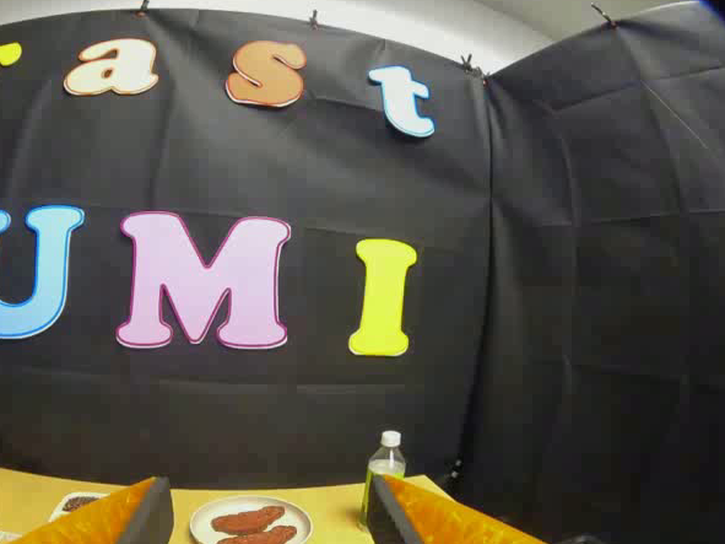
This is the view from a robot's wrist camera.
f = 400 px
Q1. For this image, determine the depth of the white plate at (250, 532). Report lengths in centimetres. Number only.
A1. 47.0

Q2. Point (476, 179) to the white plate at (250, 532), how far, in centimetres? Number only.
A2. 107.9

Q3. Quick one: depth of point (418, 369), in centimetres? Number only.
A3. 92.7

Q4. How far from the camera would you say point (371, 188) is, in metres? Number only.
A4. 0.916

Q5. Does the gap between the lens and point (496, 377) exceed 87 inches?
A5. No.

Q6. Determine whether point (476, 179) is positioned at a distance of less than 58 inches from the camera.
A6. Yes.

